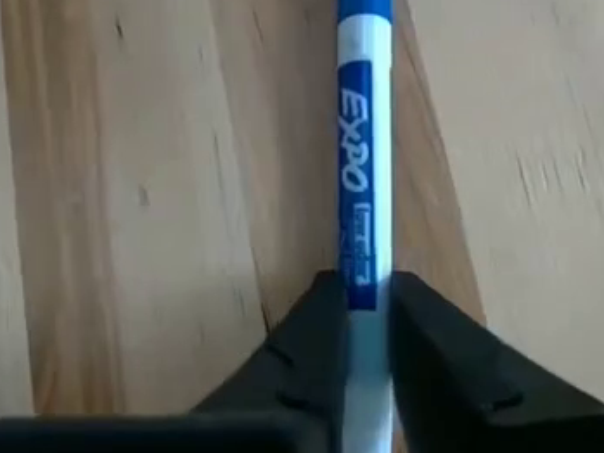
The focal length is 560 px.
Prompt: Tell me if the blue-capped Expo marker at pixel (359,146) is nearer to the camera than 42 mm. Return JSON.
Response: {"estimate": false}

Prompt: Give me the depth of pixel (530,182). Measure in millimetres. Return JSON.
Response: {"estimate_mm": 97}

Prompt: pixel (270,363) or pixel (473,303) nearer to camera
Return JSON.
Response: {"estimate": "pixel (270,363)"}

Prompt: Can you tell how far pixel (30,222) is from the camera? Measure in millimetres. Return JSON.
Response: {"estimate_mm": 87}

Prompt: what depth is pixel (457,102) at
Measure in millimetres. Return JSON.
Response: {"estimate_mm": 97}

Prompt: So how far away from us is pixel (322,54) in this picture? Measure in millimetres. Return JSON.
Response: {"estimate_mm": 95}

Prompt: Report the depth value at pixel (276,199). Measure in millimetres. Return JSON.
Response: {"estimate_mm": 92}

